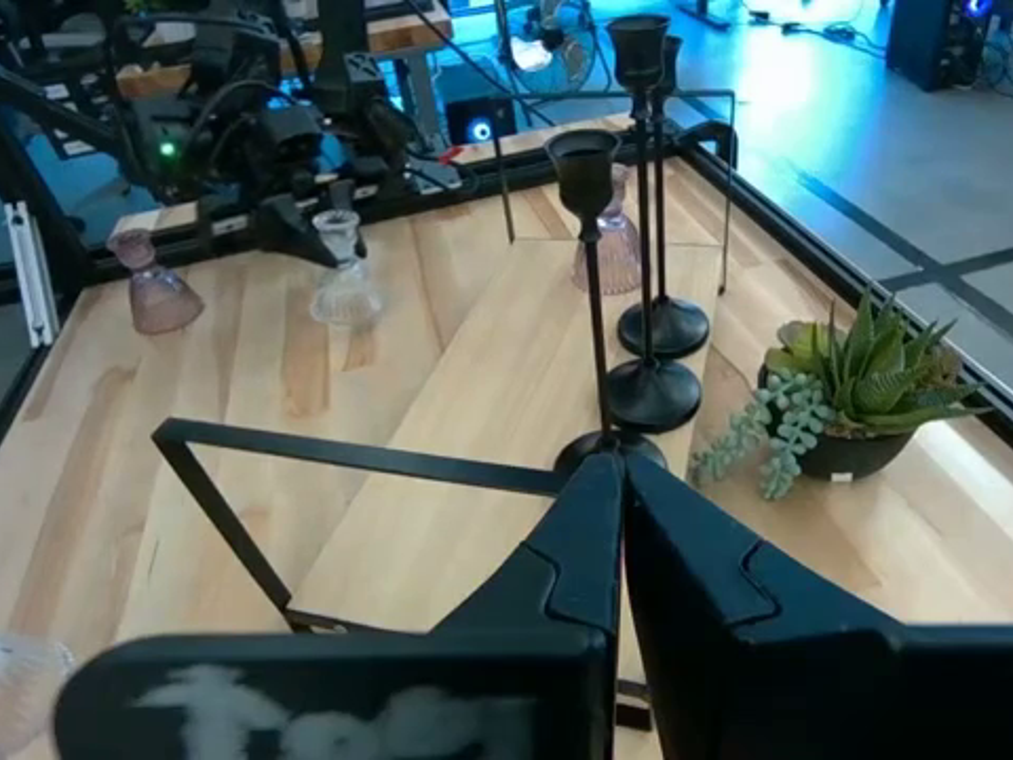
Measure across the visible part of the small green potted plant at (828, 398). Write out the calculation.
Real span ≈ 15.3 cm
Edges: (714, 441), (953, 352)
Span in the image = √((953 - 714)² + (441 - 352)²) = 255 px
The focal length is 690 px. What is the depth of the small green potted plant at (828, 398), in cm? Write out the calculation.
Depth = focal length × real span / span in the image = 690 × 15.3 / 255 = 41.4 cm
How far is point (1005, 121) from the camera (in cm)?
286.9
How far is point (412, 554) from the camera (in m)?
0.387
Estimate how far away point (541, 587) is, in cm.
6.5
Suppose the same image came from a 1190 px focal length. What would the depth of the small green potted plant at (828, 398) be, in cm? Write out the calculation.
Depth = focal length × real span / span in the image = 1190 × 15.3 / 255 = 71.4 cm
